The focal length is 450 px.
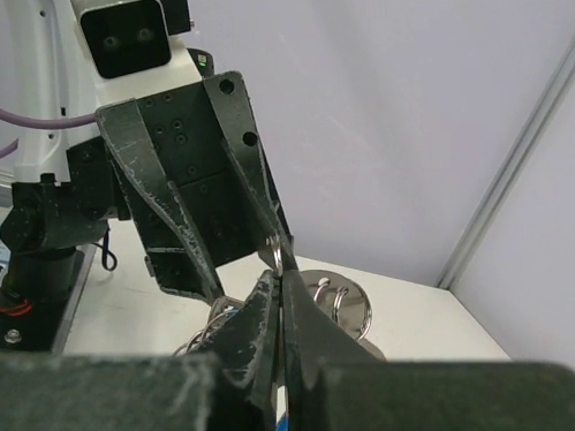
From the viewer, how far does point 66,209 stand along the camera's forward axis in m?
0.421

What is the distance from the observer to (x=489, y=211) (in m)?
0.934

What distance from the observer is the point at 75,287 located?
51.9 cm

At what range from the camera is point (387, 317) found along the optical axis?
2.452 feet

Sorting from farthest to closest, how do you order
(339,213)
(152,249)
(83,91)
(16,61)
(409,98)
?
(339,213) > (409,98) > (16,61) > (83,91) > (152,249)

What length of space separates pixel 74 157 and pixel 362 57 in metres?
0.544

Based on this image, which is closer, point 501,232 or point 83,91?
point 83,91

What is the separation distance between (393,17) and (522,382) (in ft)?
2.652

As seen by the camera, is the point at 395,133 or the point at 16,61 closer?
the point at 16,61

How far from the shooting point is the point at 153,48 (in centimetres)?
24.6

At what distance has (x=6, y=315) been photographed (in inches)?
17.45

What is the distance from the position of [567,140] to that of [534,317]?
32.8 centimetres

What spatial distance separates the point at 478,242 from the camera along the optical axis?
0.950 m

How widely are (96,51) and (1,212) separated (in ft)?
1.820

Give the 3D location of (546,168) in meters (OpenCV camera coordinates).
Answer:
(0.487, -0.088, 0.840)

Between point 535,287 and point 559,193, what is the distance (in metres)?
0.175

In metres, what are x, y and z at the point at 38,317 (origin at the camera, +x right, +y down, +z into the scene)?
(-0.256, 0.105, 0.454)

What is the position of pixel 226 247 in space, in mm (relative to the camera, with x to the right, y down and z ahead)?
(-35, 18, 256)

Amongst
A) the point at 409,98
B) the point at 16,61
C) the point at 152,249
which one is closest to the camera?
the point at 152,249

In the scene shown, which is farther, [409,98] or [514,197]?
[514,197]

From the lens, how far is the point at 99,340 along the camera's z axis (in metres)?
0.467

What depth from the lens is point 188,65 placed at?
10.23 inches

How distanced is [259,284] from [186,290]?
0.336ft
